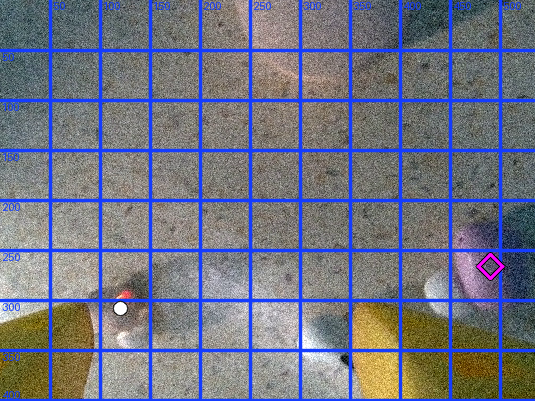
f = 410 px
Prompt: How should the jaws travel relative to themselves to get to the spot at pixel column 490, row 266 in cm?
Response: right 6.2 cm; up 1.0 cm; forward 0.7 cm

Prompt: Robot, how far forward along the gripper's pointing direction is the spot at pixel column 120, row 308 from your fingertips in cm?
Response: about 3.6 cm

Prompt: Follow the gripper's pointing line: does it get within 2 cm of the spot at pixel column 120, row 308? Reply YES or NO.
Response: NO

